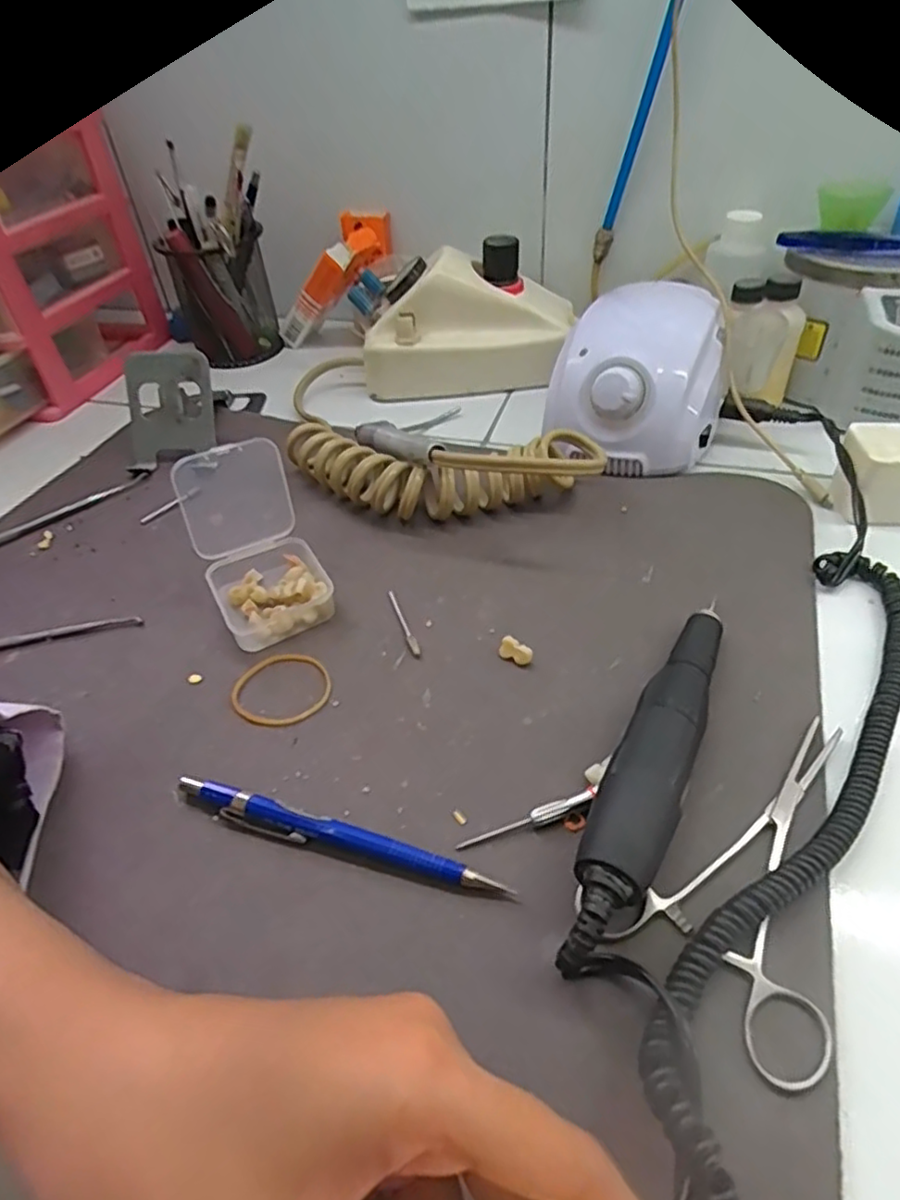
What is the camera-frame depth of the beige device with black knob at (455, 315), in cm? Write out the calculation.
Edges: (372, 324), (572, 323)
True size across the line of sight ≈ 15.6 cm
Size in pixels = √((572 − 372)² + (324 − 323)²) = 200 px
Focal length ≈ 650 px
Distance from the camera = focal length × true size / size in pixels = 650 × 15.6 / 200 = 50.7 cm
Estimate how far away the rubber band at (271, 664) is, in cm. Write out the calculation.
Edges: (230, 691), (332, 691)
True size across the line of sight ≈ 4.8 cm
Size in pixels = 332 − 230 = 102 px
Distance from the camera = focal length × true size / size in pixels = 650 × 4.8 / 102 = 30.6 cm
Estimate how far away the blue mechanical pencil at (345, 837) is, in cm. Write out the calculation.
Edges: (177, 787), (514, 896)
True size across the line of sight ≈ 13.5 cm
Size in pixels = √((514 − 177)² + (896 − 787)²) = 354 px
Distance from the camera = focal length × true size / size in pixels = 650 × 13.5 / 354 = 24.8 cm
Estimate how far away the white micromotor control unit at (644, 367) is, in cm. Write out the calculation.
Edges: (635, 283), (636, 477)
True size across the line of sight ≈ 12.9 cm
Size in pixels = √((636 − 635)² + (477 − 283)²) = 194 px
Distance from the camera = focal length × true size / size in pixels = 650 × 12.9 / 194 = 43.2 cm
